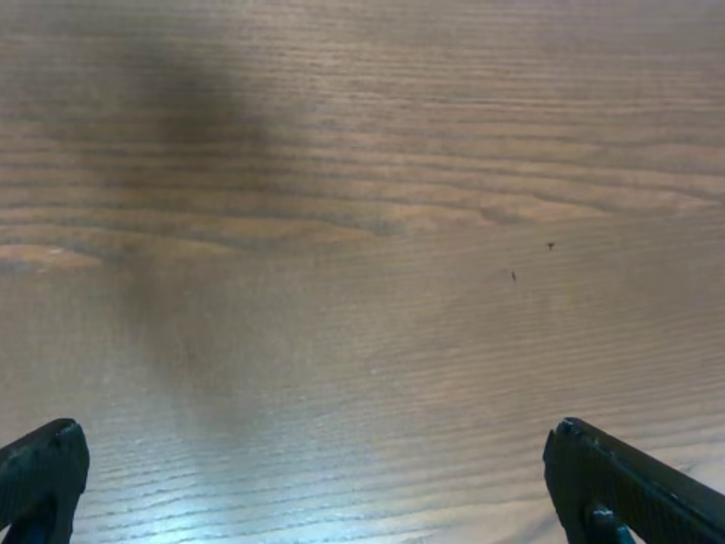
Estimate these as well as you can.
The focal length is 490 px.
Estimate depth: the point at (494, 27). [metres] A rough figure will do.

0.38 m

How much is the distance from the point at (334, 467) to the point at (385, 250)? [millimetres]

135 mm

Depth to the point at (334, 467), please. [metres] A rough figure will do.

0.28 m

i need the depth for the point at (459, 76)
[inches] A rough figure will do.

14 in

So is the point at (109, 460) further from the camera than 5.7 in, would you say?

Yes

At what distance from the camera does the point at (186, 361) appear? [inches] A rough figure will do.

11 in

